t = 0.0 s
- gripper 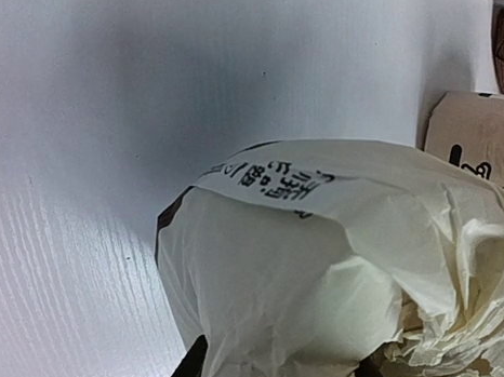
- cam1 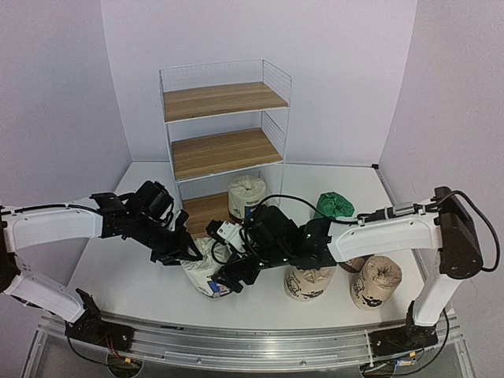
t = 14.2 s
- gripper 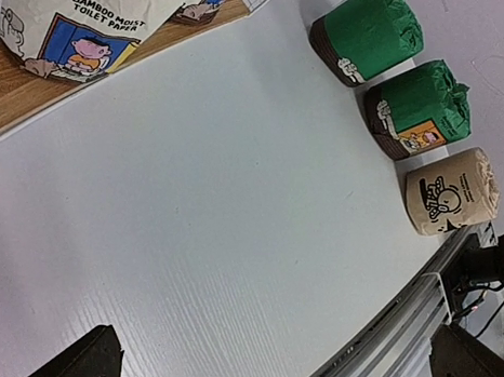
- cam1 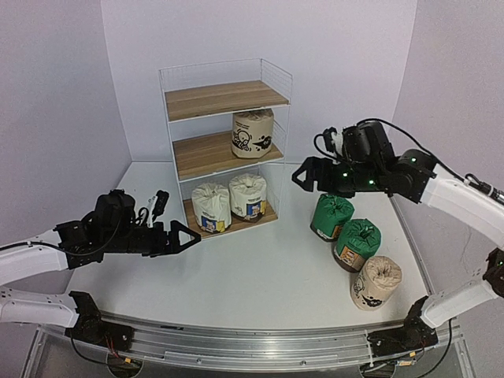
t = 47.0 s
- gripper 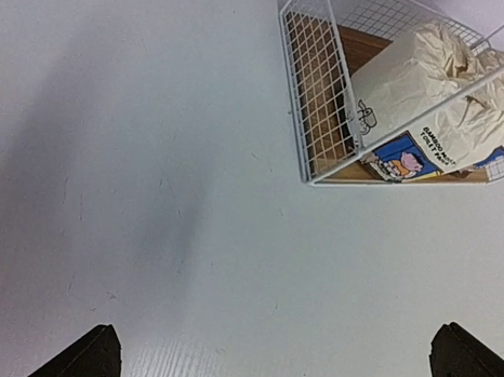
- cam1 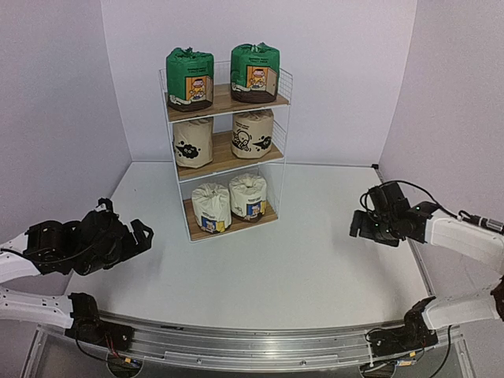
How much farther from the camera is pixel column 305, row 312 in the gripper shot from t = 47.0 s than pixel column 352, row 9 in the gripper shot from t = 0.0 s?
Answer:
84 mm
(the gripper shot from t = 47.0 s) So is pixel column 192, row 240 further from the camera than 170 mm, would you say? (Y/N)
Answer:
Y
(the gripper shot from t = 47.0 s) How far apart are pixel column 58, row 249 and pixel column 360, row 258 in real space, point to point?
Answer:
258 mm
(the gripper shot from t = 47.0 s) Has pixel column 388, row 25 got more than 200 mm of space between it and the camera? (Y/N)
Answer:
Y
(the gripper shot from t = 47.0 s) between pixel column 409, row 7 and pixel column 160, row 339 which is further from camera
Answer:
pixel column 409, row 7
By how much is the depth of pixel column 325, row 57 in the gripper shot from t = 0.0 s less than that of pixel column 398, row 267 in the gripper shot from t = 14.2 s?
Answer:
244 mm
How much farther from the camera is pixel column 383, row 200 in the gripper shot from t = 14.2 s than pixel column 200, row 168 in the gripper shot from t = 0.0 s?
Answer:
275 mm
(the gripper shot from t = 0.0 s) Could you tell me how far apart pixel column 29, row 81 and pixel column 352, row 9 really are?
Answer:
193 mm
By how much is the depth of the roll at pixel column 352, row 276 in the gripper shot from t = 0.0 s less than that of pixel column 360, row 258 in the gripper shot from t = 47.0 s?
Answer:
272 mm
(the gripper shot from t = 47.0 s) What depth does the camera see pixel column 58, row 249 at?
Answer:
237 mm
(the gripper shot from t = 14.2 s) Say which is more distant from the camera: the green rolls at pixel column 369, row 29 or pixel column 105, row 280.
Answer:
the green rolls at pixel column 369, row 29
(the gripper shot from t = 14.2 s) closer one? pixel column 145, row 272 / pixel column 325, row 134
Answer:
pixel column 145, row 272
